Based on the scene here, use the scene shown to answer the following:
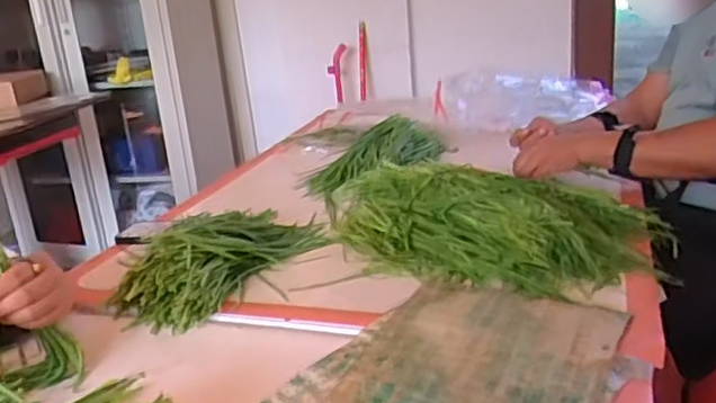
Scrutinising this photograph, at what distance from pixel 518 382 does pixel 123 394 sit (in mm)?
387

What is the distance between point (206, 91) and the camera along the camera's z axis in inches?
104.23

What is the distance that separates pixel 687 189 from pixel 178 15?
1846mm

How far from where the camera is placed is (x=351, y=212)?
107.0 centimetres

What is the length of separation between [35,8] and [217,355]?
2047 mm

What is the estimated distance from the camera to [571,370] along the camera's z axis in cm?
66.5

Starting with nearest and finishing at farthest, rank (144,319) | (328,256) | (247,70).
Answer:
(144,319)
(328,256)
(247,70)

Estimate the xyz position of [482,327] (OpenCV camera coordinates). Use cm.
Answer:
(13.2, 13.3, 74.9)

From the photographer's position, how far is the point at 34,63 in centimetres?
256.7

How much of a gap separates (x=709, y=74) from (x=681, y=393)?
20.63 inches

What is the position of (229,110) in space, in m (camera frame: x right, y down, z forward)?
(-0.517, -0.363, 2.830)

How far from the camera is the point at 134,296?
0.860 meters

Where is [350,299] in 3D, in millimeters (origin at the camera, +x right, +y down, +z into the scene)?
(-9, 118, 849)

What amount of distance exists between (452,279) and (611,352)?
0.784 feet

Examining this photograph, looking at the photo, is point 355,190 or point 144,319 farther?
point 355,190

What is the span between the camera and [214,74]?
2.718m

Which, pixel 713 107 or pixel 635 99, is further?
pixel 635 99

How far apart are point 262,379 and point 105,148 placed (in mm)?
2135

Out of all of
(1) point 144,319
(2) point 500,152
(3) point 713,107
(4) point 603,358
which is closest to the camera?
(4) point 603,358

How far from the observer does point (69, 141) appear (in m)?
2.564

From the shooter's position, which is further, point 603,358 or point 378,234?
point 378,234

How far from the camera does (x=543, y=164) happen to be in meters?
1.151

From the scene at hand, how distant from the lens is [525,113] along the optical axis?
5.152 feet
